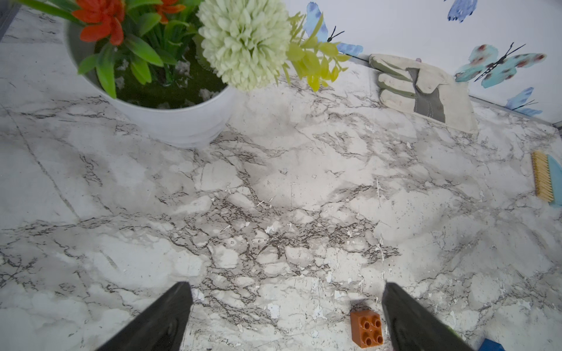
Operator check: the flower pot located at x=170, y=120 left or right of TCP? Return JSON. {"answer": "left"}
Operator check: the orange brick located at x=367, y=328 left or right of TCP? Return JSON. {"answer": "right"}
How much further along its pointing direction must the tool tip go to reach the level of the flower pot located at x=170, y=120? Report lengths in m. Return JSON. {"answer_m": 0.099}
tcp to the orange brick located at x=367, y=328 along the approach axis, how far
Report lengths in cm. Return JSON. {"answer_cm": 7.6}
